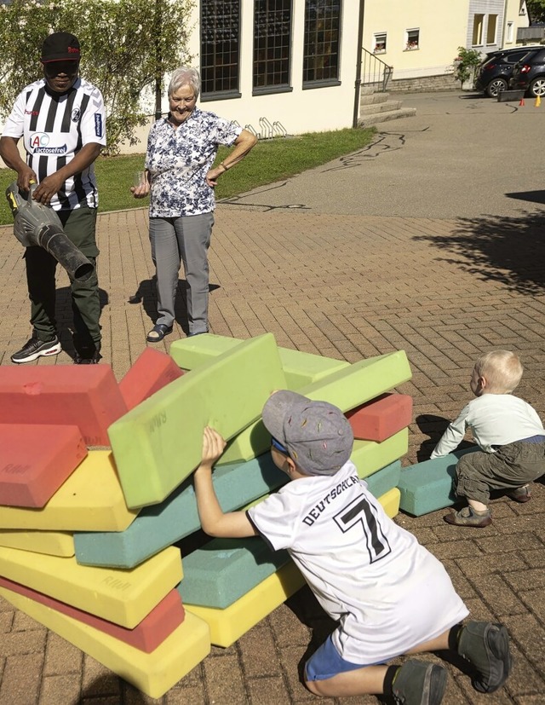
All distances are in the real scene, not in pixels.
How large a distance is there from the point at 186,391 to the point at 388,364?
1107 mm

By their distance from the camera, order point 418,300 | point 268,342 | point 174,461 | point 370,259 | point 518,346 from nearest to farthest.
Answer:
point 174,461 < point 268,342 < point 518,346 < point 418,300 < point 370,259

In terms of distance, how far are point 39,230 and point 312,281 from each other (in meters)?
3.50

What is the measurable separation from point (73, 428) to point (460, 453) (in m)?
2.20

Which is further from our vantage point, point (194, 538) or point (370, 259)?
point (370, 259)

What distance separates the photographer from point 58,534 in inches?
111

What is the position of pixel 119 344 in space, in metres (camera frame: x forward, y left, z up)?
(6.38, 1.23, 0.06)

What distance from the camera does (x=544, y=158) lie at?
16.0 metres

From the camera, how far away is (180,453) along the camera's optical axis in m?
2.70

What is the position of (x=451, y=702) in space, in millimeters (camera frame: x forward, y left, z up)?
(2750, -620, -1207)

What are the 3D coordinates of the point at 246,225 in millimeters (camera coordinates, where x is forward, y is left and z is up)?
(10875, 355, 1735)

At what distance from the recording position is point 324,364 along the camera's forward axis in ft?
12.4

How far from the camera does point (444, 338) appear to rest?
6340mm

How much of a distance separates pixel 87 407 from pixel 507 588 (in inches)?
73.9

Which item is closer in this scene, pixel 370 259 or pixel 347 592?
pixel 347 592

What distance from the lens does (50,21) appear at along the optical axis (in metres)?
16.2

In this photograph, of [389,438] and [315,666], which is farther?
[389,438]

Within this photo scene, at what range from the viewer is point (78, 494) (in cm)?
271

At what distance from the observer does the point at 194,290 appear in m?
6.09

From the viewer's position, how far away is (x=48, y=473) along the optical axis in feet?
8.91

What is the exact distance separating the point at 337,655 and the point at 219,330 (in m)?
4.22

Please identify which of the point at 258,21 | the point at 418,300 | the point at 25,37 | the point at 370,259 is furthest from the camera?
the point at 258,21

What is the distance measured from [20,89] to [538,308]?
43.0 feet
